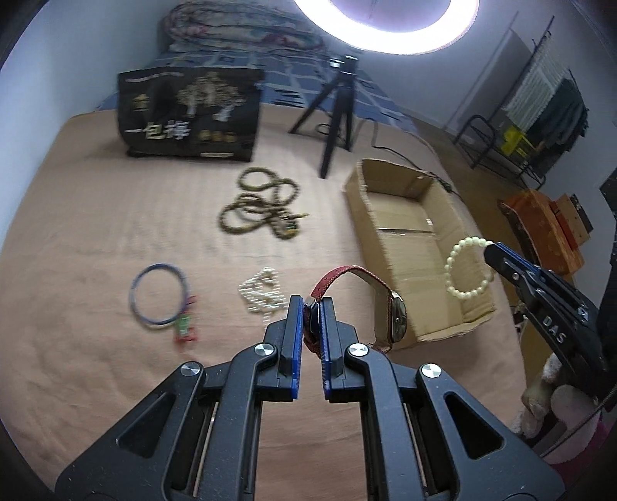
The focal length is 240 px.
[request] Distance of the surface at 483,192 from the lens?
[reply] approximately 133.5cm
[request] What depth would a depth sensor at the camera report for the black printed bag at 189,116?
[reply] approximately 27.8cm
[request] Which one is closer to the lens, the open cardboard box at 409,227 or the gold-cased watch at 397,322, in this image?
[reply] the gold-cased watch
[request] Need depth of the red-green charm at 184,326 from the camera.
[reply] approximately 20.7cm
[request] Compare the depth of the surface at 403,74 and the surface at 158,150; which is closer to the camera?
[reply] the surface at 158,150
